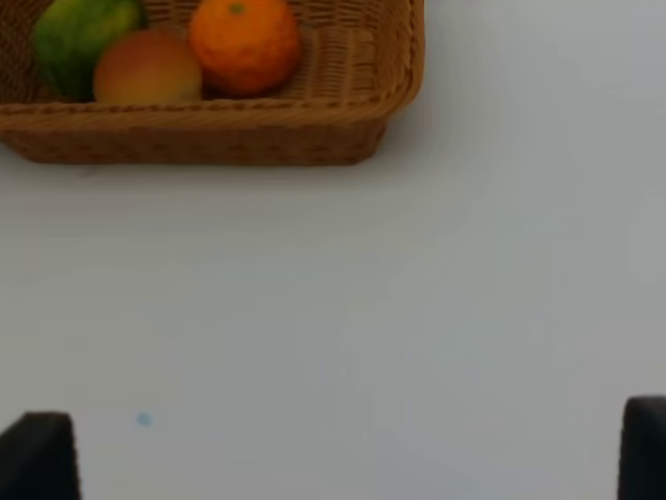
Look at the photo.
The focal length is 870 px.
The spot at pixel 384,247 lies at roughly 500mm from the camera.
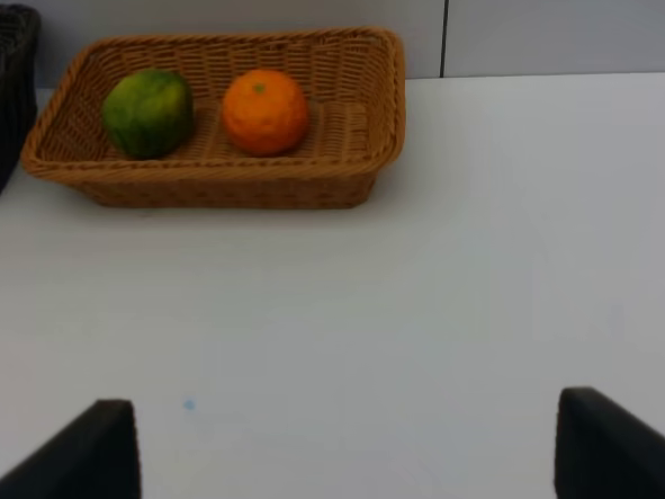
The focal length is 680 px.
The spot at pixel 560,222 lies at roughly 524mm from the camera.
